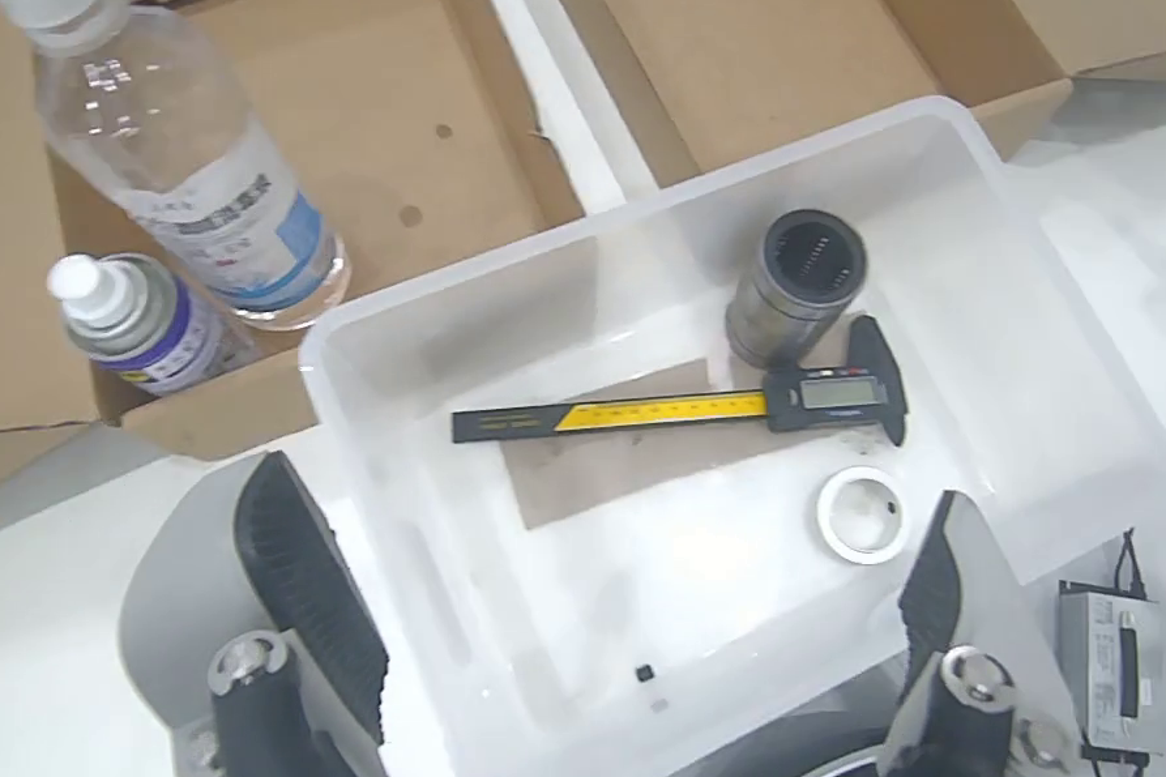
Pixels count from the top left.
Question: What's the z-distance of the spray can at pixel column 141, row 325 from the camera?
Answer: Approximately 22.0cm

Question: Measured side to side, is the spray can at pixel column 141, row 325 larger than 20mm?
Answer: Yes

